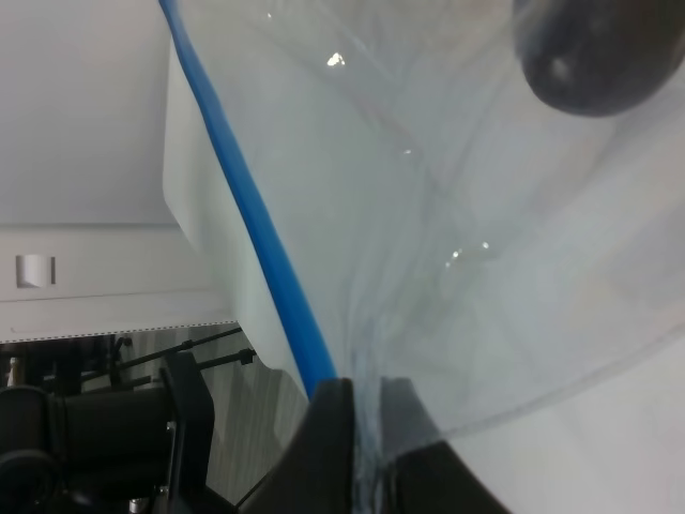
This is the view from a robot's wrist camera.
Could you estimate how far the spot at column 348, row 40 is from the camera? (Unit: centimetres) No need to be exact. Leave out the unit.
Answer:
43
Give the depth of the spot at column 119, row 311 relative to the camera. (Unit: centimetres) No need to be exact. Leave out the unit.
Answer:
136
What's nearer the camera in this picture, the spot at column 427, row 180 or the spot at column 172, row 378?
Answer:
spot at column 427, row 180
The spot at column 31, row 293 — depth? (Unit: centimetres) No need to be exact. Leave out the unit.
Answer:
135
Estimate how far from the lens the spot at column 325, row 170 is. (Unit: centimetres) No need to be exact. Leave out the unit.
Answer:
44
Estimate the distance between the camera and the spot at column 585, row 221. (Unit: centimetres) No need to be exact. Leave out the unit.
Answer:
26
